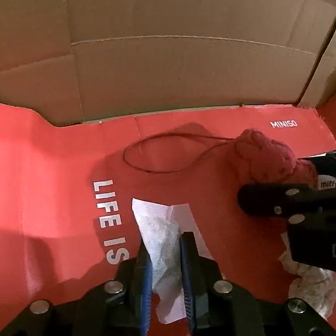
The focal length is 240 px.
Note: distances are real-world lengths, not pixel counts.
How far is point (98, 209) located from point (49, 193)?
3.2cm

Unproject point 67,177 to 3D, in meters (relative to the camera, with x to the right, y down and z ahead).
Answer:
(-0.065, 0.006, 0.146)

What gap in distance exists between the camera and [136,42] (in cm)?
13.5

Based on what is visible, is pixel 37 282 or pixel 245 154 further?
pixel 245 154

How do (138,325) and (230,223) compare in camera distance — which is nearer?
(138,325)

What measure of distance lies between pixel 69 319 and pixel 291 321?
6.9 centimetres

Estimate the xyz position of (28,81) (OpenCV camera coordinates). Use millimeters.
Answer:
(-90, -57, 130)

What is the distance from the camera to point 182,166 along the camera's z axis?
165 mm

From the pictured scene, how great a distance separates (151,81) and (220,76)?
0.183 ft

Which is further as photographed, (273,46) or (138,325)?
(273,46)

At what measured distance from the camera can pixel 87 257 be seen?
121mm

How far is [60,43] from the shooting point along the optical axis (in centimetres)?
11.8

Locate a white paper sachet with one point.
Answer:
(158, 238)

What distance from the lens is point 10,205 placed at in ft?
0.355

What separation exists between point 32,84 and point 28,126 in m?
0.028

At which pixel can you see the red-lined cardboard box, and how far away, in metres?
(19, 179), 0.120 metres

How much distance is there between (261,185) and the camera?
134 mm

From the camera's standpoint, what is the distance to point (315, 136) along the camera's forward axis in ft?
0.693

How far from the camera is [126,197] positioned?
0.481 feet
